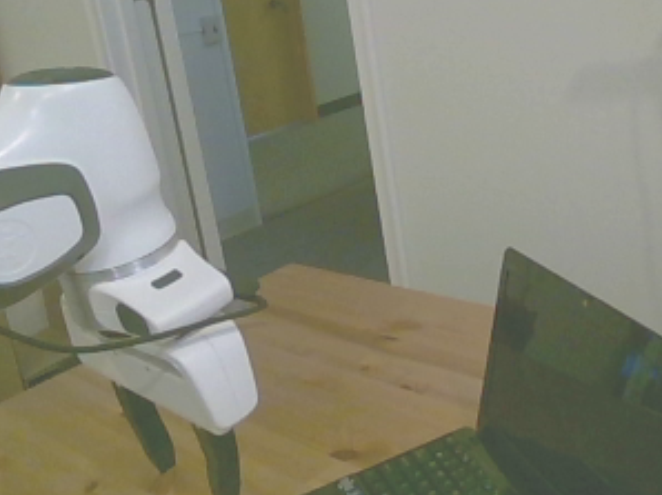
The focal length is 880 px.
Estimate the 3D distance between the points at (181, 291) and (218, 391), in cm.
7.2
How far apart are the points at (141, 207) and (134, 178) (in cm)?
2.2
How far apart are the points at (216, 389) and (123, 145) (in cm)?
17.5
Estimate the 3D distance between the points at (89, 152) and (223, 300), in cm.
13.3
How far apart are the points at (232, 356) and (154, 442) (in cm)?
18.0
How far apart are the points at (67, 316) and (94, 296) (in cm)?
12.4
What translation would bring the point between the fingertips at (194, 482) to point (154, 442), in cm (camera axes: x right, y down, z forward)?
-3.6, -2.8, 1.4
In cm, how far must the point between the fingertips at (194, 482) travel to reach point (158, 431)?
5.2
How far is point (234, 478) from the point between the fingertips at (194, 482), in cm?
5.6
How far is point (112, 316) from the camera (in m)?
0.597
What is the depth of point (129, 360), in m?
0.654
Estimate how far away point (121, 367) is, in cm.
66.9
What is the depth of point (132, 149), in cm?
58.8
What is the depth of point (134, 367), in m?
0.653
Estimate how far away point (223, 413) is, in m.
0.595
